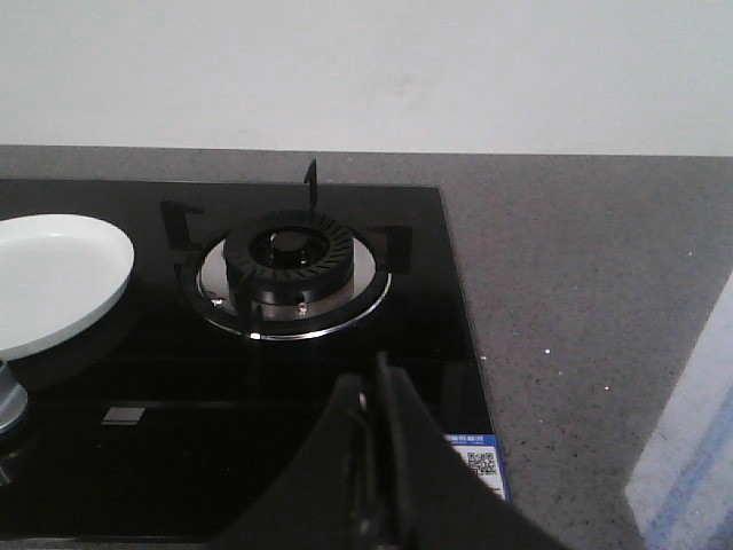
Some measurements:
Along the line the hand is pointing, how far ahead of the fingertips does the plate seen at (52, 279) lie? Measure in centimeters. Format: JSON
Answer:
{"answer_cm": 34.0}
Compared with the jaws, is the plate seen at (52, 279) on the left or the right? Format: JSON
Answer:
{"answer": "left"}
